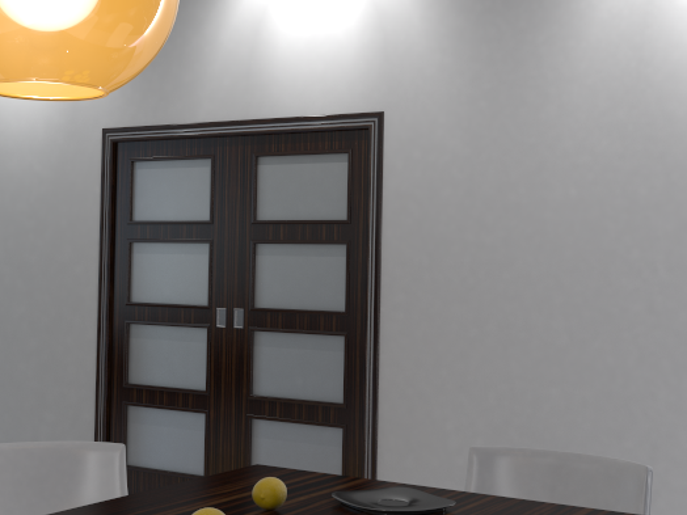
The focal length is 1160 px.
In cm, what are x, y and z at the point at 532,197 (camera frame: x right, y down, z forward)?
(84, -27, 525)

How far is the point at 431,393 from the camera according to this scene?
17.9ft

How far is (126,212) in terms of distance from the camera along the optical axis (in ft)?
21.0

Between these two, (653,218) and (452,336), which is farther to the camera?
(452,336)

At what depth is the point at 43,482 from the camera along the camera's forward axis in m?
3.12

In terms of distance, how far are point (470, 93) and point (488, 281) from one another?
2.84ft

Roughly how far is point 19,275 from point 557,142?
3.30 m

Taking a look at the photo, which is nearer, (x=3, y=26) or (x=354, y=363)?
(x=3, y=26)

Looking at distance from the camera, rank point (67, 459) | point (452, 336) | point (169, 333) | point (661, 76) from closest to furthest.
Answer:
point (67, 459) < point (661, 76) < point (452, 336) < point (169, 333)

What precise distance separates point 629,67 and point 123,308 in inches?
117

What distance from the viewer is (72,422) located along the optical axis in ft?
21.4

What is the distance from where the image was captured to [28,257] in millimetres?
6711

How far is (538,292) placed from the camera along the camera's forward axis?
5.23 m

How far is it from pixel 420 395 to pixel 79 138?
251 cm

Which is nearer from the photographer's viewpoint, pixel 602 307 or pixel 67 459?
pixel 67 459

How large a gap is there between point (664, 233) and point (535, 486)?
2000 mm

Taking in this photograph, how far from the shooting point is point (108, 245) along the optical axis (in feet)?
21.0

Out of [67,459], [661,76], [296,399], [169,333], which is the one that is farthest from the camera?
[169,333]

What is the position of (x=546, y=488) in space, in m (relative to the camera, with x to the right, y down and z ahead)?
(0.56, 0.64, 3.29)

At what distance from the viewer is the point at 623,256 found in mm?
5058

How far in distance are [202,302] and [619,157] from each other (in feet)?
7.56

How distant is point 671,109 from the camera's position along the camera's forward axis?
4969 mm

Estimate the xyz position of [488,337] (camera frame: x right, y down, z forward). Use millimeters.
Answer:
(652, 361, 5339)
